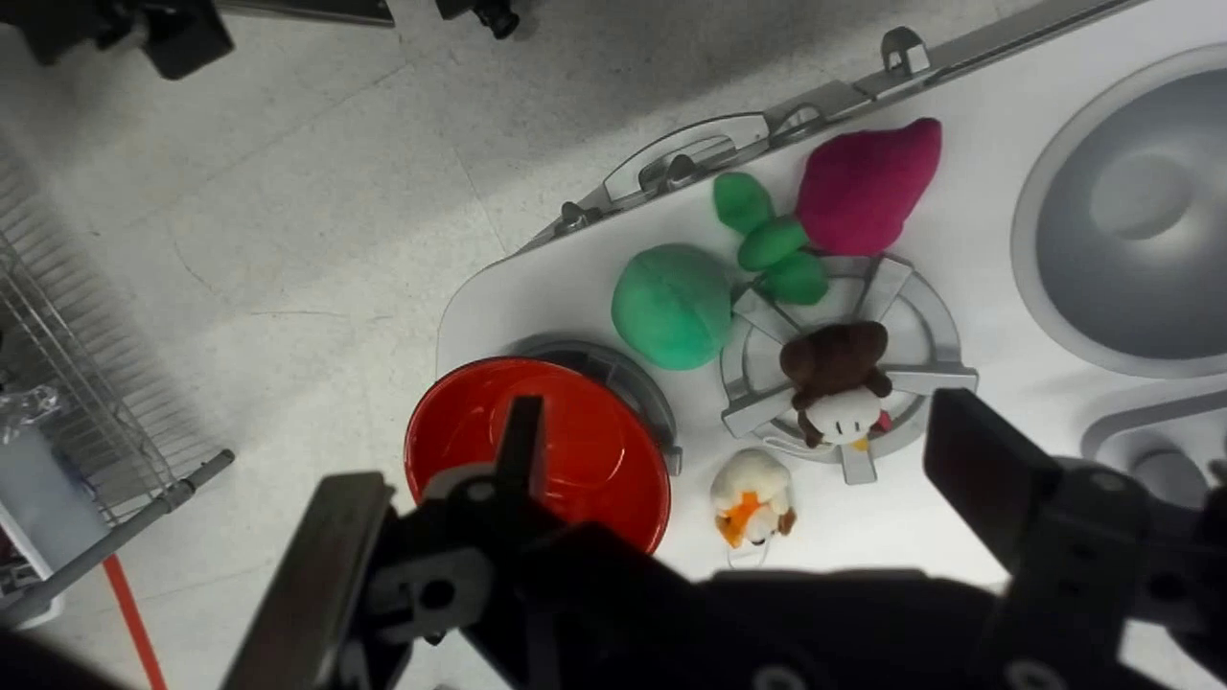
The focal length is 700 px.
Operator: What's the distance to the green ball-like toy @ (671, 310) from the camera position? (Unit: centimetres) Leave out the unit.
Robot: 37.2
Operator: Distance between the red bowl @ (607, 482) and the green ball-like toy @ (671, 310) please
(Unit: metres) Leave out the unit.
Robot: 0.141
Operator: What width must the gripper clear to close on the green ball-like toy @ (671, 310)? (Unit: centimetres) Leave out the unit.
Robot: 6.5
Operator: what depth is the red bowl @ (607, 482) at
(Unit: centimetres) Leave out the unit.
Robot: 45.6
